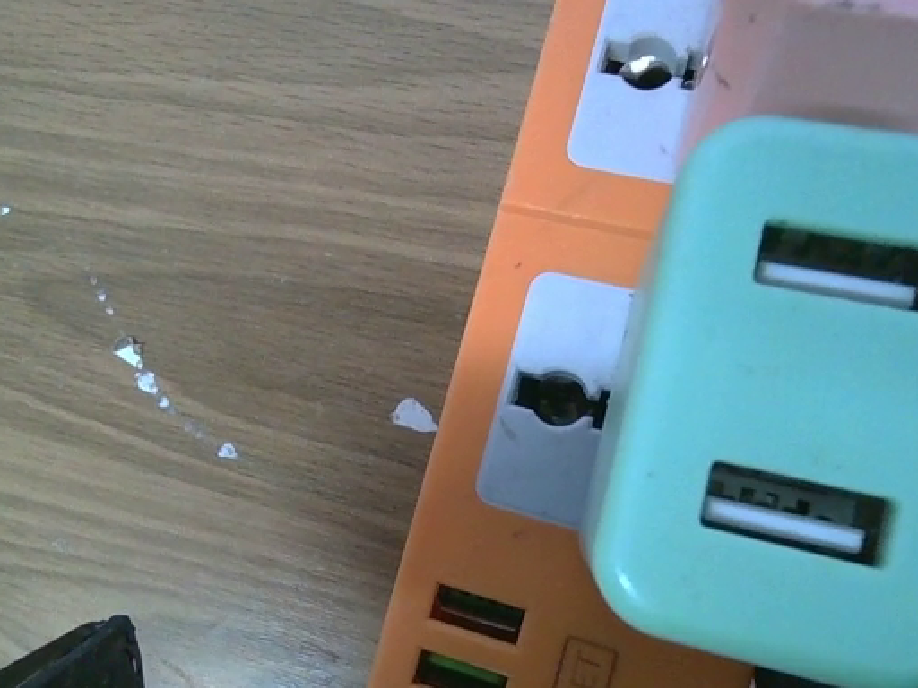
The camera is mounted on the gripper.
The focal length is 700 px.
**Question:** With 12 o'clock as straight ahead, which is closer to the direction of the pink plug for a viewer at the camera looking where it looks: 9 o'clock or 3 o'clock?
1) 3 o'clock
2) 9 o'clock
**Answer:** 1

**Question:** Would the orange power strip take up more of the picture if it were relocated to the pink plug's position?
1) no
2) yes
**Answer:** 2

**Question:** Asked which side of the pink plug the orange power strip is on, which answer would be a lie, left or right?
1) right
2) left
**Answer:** 1

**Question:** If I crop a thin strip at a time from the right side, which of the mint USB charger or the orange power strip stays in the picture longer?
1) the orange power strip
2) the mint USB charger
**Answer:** 1

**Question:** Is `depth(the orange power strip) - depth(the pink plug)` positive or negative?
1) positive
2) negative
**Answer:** 1

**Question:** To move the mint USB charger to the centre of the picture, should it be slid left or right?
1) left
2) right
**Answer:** 1

